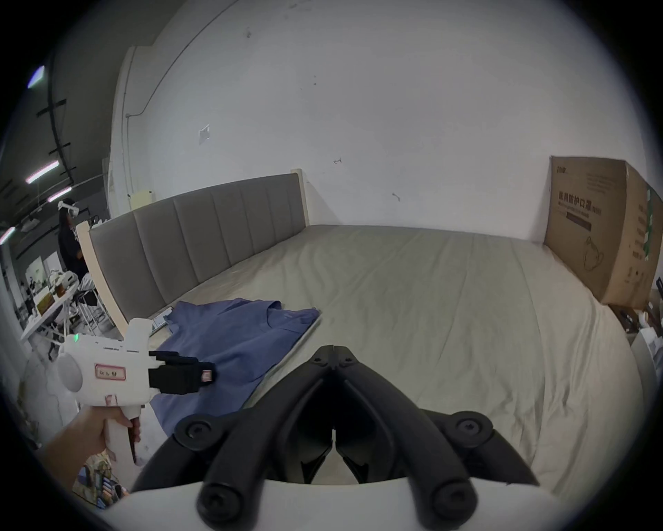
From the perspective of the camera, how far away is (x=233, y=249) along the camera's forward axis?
0.795m

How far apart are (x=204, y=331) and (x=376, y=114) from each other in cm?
119.5

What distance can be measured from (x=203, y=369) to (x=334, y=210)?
1116 mm

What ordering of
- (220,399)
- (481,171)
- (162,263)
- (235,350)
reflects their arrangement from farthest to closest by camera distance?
(481,171) > (162,263) > (235,350) > (220,399)

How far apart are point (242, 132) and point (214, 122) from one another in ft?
1.577

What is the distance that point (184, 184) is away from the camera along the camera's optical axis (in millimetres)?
1903

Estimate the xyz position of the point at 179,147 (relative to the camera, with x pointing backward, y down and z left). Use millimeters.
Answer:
(-1680, -1494, 1915)

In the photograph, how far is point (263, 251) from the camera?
91.1 centimetres

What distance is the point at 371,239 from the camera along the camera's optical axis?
874 mm

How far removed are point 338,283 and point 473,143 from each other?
3.160 ft

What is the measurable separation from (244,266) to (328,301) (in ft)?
1.506

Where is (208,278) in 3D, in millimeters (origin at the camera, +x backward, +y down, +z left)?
(-693, 50, 493)

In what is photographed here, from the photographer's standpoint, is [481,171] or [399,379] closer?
[399,379]

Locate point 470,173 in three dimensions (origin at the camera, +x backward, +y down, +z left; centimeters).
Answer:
(-76.4, -46.7, -70.6)

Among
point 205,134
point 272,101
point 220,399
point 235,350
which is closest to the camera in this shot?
point 220,399

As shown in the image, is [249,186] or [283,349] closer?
[283,349]

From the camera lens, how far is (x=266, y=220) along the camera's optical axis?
95.2 centimetres

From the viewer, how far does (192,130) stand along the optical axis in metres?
1.462

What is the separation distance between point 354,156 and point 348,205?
29.5 centimetres

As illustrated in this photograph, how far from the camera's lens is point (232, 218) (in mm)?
769

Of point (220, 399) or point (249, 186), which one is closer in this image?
point (220, 399)

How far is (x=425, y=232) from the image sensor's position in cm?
90.8

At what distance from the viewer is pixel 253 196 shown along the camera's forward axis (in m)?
0.859
